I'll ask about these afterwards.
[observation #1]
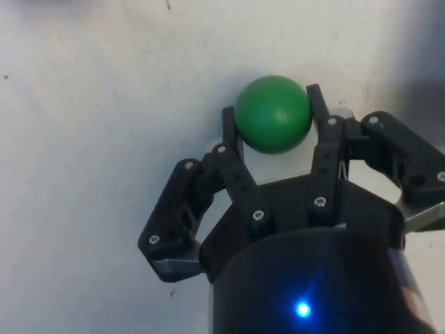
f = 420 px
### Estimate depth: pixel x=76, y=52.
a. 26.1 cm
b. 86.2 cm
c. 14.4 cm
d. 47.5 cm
a

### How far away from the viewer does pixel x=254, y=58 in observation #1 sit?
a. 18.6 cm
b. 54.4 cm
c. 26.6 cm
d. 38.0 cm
c

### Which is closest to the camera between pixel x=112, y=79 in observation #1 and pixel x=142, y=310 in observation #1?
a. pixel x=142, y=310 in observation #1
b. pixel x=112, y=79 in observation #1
b

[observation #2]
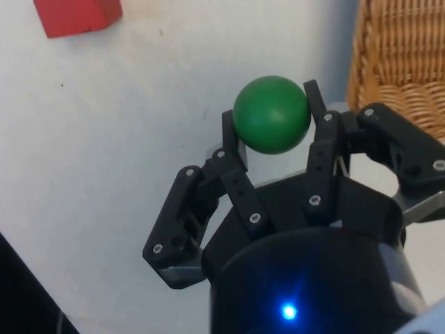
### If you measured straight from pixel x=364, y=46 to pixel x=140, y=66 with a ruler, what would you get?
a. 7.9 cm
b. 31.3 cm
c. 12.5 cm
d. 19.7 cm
d

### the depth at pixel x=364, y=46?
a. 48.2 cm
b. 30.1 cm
b

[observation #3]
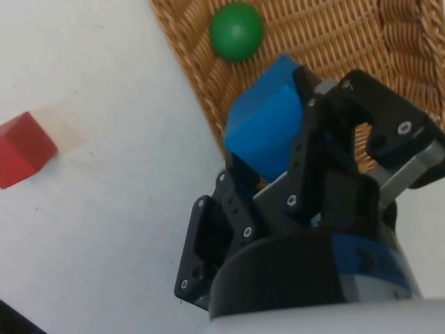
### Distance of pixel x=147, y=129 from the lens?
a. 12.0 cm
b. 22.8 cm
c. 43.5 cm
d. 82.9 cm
c

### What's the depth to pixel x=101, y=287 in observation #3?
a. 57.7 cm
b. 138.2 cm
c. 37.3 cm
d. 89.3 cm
a

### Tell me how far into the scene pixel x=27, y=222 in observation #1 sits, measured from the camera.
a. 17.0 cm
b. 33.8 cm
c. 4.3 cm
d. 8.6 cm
b

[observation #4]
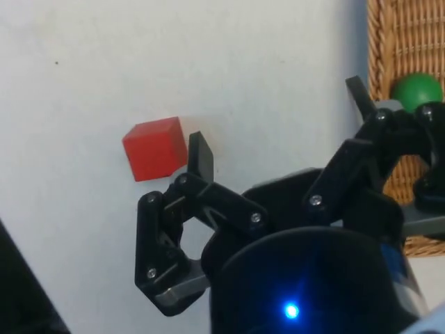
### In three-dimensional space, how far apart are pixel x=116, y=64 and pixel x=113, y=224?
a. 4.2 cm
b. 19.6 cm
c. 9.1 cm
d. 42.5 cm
b

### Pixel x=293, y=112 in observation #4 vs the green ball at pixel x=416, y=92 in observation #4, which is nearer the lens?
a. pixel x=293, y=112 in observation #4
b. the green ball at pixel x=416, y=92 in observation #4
b

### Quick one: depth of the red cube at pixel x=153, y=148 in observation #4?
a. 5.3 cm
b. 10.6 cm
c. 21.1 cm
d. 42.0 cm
d

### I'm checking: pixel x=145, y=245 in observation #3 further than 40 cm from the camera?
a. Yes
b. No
a

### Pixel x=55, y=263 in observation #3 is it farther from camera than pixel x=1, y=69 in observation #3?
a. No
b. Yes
b

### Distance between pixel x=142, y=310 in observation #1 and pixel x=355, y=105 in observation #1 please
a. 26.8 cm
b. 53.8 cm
a

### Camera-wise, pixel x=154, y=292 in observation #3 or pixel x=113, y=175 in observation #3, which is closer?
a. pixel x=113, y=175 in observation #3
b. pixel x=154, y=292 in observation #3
a

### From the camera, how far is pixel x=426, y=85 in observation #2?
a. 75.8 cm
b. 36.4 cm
b

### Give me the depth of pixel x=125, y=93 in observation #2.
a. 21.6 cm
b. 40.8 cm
b

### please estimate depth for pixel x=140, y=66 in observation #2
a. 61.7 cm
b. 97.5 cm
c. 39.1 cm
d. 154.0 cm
c

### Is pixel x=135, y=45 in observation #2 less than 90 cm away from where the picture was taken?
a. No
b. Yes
b

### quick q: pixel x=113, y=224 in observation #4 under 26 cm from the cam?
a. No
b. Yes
a

